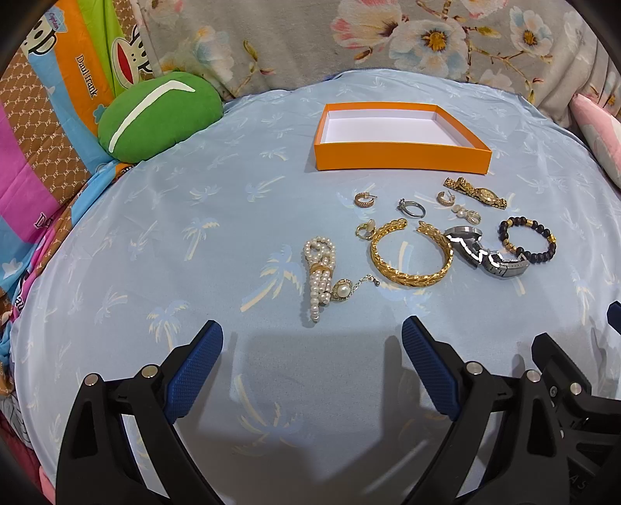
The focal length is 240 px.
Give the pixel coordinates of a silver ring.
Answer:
(411, 208)

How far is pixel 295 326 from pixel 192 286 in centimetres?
9.1

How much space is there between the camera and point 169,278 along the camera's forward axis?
0.583 feet

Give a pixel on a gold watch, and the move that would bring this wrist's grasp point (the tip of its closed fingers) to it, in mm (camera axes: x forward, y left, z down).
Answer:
(476, 192), offset (61, -165, -94)

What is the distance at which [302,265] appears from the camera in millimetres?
168

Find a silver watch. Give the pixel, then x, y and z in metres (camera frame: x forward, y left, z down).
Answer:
(485, 253), at (0.137, -0.125, 0.001)

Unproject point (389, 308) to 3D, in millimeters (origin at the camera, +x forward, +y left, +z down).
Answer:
(135, -47, 34)

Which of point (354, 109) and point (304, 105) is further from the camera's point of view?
point (304, 105)

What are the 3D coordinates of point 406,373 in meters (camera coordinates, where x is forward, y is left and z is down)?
(0.107, -0.051, 0.064)

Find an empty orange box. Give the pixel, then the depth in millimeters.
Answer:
(402, 157), 228 millimeters

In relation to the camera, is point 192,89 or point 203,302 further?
point 192,89

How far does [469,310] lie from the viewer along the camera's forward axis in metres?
0.122

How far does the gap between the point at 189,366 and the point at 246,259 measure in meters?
0.110

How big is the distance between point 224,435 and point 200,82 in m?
0.755

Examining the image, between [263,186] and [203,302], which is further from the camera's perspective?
[263,186]

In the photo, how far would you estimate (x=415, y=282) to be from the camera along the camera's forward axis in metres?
0.140

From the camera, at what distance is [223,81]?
51.9 centimetres

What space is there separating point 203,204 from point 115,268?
128mm

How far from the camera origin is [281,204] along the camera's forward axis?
0.221 m

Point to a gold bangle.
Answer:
(411,255)

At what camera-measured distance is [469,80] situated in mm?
422

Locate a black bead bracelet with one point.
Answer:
(528, 241)

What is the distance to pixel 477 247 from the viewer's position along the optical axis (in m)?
0.140
